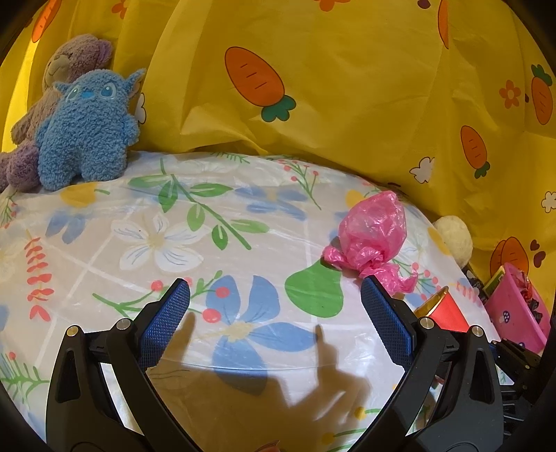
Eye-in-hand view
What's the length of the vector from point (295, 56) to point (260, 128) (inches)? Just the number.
6.0
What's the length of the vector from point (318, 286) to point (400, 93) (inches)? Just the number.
12.2
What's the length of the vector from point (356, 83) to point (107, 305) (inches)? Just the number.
16.4
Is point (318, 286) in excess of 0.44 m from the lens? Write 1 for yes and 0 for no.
0
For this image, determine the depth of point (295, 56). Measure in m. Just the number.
0.280
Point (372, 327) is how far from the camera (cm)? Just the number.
16.5
